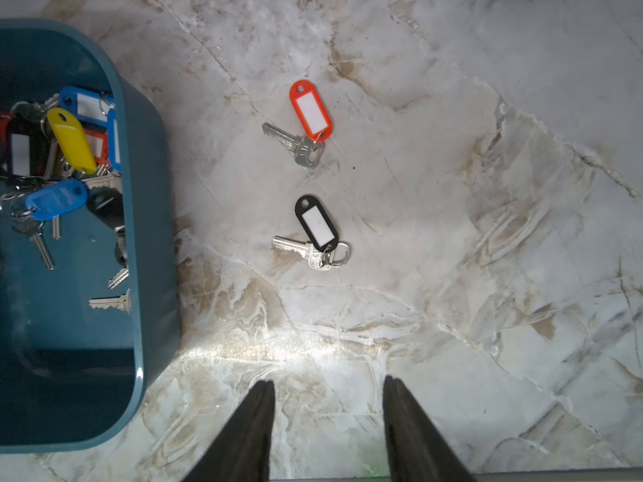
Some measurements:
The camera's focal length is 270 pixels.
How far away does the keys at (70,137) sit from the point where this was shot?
roughly 20.9 centimetres
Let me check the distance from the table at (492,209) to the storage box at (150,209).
roughly 26.1 centimetres
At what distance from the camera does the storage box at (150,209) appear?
roughly 18.7 centimetres
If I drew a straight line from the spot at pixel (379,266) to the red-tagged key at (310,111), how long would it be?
roughly 13.2 centimetres
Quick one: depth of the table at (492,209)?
roughly 22.1 centimetres
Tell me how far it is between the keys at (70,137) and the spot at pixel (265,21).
roughly 17.1 centimetres
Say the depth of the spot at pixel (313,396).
roughly 23.7 centimetres
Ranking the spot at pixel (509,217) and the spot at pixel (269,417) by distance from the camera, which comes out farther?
the spot at pixel (509,217)
